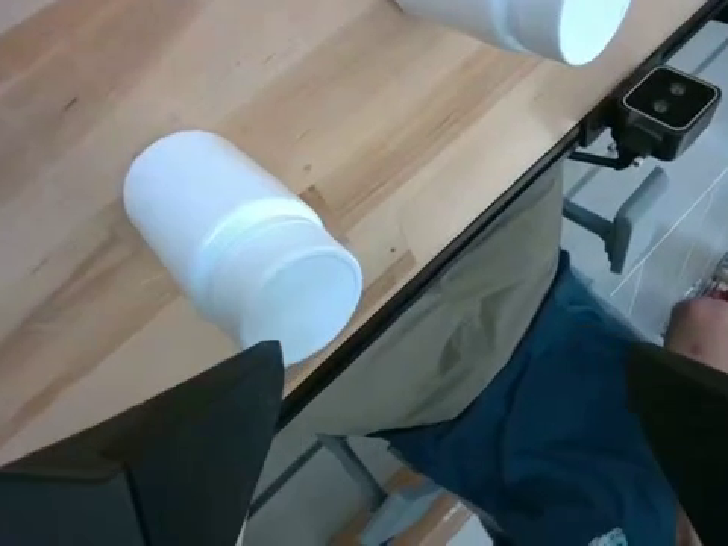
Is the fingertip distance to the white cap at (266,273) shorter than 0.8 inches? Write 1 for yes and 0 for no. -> 0
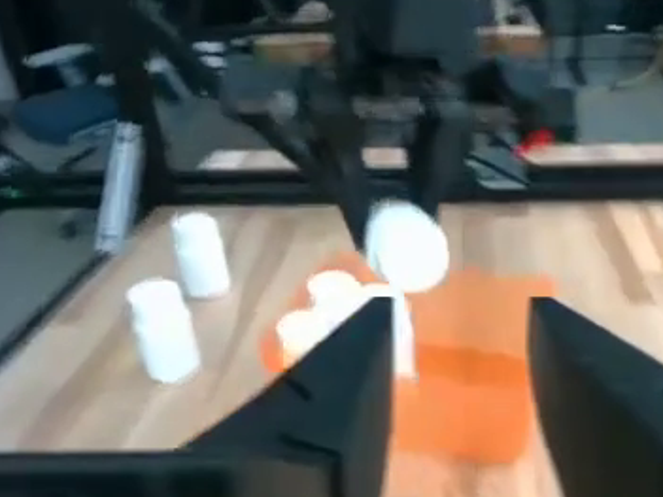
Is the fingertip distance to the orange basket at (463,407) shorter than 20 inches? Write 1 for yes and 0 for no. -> 1
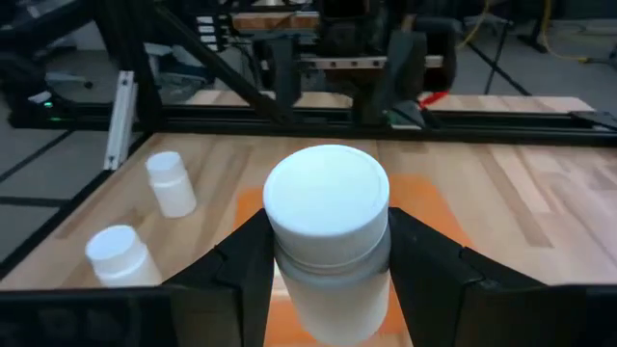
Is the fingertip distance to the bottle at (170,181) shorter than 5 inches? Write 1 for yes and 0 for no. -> 0
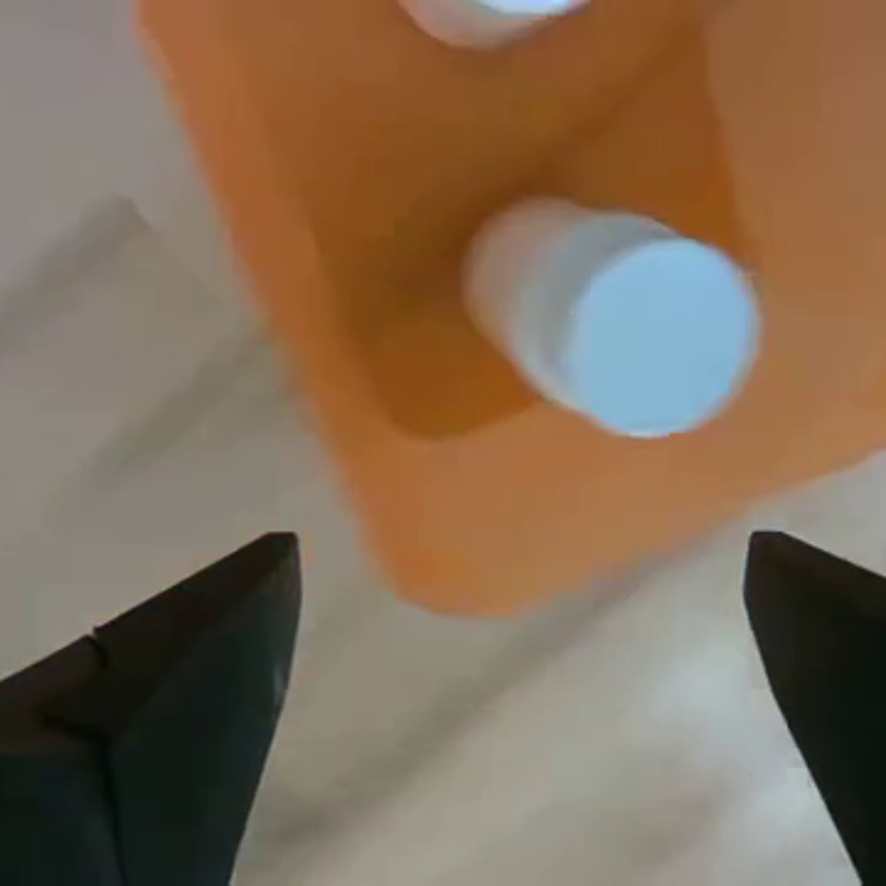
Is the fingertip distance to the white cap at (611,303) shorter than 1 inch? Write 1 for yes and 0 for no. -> 0
